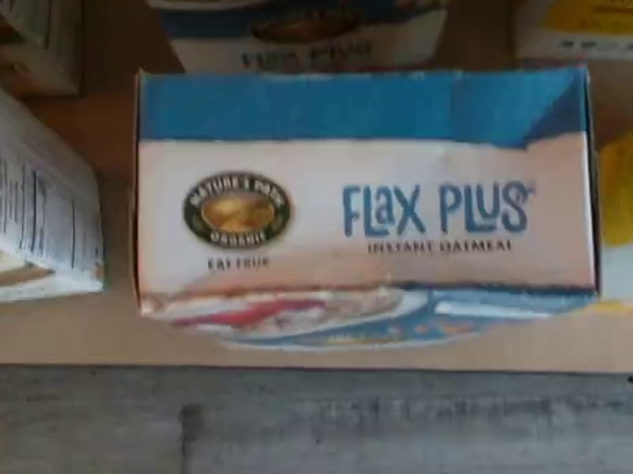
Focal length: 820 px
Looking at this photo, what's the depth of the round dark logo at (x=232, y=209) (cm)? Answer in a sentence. The round dark logo at (x=232, y=209) is at a depth of 22.2 centimeters.
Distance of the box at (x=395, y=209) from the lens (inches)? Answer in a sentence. The box at (x=395, y=209) appears at a camera distance of 8.8 inches.
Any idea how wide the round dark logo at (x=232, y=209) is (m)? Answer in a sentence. Width-wise, the round dark logo at (x=232, y=209) comes in at 0.029 meters.
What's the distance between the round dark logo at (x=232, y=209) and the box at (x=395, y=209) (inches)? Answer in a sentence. The 3D distance between the round dark logo at (x=232, y=209) and the box at (x=395, y=209) comes to 1.8 inches.
